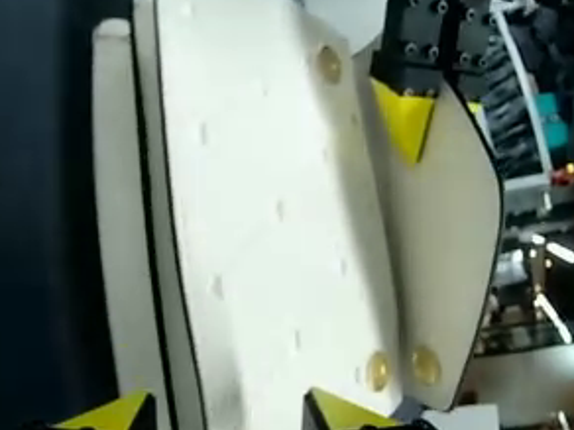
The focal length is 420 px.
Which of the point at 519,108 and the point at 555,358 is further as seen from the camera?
the point at 555,358

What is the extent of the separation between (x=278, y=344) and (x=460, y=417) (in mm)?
667

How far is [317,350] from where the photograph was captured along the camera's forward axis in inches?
5.97

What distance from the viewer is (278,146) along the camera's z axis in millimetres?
155

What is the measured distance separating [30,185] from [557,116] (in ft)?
8.707

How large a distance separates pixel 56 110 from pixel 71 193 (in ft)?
0.109

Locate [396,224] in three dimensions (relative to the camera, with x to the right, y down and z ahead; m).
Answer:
(0.056, 0.005, 0.209)

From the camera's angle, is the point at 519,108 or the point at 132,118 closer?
the point at 132,118

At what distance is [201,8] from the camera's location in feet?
0.436

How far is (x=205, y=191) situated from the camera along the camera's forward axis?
0.399 ft

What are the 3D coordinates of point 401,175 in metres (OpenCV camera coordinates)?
(0.057, -0.020, 0.202)

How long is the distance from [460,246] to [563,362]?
4.391m

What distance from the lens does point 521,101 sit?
220.7cm

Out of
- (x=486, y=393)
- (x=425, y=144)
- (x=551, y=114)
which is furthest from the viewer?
(x=486, y=393)

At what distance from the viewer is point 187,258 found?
4.42 inches

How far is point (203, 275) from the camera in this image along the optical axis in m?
0.116

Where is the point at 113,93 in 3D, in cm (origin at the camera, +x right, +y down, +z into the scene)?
(-6.2, -4.5, 13.8)

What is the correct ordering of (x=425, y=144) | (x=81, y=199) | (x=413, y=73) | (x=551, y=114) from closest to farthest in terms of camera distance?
(x=81, y=199) < (x=413, y=73) < (x=425, y=144) < (x=551, y=114)

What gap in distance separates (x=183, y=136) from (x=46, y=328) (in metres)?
0.079

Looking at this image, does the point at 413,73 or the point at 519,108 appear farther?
the point at 519,108

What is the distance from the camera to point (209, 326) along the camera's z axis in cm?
11.4

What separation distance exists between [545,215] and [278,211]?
2.749m

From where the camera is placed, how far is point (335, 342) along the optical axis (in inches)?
6.37
